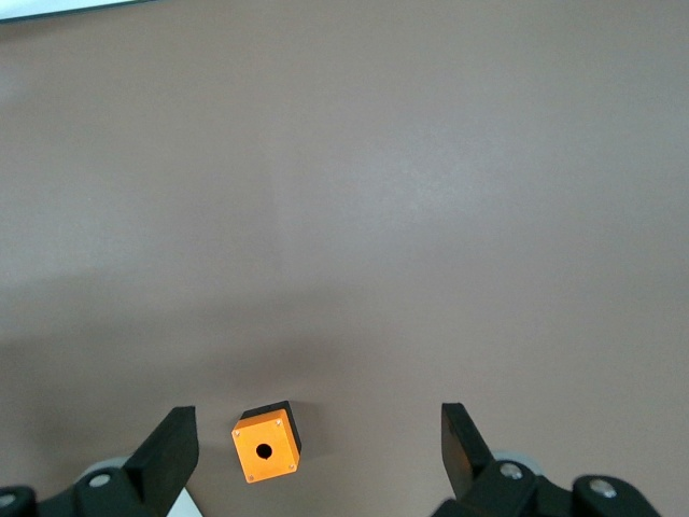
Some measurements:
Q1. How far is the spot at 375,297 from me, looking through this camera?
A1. That's 60.3 cm.

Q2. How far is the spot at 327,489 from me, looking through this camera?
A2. That's 62.5 cm.

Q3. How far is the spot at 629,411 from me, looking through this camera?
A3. That's 60.8 cm.

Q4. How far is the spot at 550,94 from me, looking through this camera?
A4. That's 57.7 cm.

